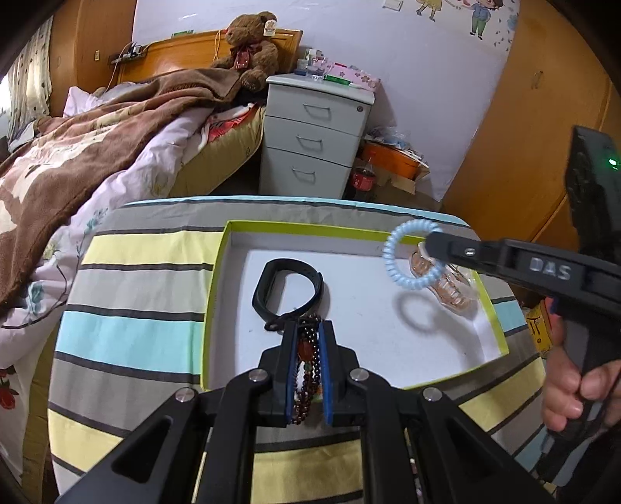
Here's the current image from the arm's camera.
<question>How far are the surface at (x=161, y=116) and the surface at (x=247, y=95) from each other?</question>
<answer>approximately 44.6 cm</answer>
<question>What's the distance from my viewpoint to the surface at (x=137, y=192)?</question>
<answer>approximately 36.8 cm</answer>
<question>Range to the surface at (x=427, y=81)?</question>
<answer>approximately 83.6 cm</answer>
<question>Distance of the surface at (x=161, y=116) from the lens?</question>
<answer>approximately 48.6 cm</answer>
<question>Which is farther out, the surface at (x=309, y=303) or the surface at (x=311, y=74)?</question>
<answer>the surface at (x=311, y=74)</answer>
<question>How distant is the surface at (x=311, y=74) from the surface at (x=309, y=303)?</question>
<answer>approximately 104.3 cm</answer>
